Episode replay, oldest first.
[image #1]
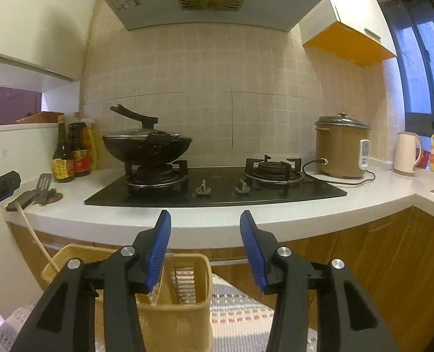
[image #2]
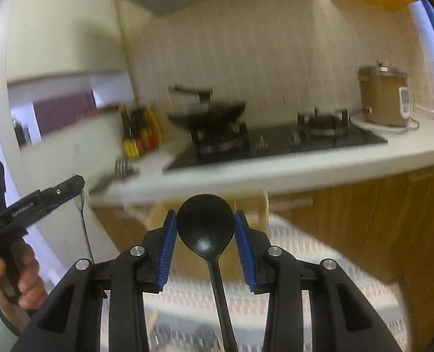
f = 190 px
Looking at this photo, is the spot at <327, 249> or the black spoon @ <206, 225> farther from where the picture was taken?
the spot at <327, 249>
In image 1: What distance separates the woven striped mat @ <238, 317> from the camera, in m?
about 0.230 m
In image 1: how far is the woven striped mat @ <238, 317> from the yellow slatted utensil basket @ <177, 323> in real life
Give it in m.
about 0.149 m
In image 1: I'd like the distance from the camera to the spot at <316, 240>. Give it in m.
about 0.384 m
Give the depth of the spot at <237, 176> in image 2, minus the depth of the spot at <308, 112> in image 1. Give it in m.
-0.449 m
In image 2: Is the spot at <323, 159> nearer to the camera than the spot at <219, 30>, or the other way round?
the spot at <323, 159>
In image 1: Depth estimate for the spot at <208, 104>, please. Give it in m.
about 0.835 m
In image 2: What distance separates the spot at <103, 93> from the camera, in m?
about 0.971 m
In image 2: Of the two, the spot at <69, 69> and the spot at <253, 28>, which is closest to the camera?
the spot at <69, 69>
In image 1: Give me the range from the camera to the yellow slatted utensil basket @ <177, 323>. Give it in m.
about 0.130 m
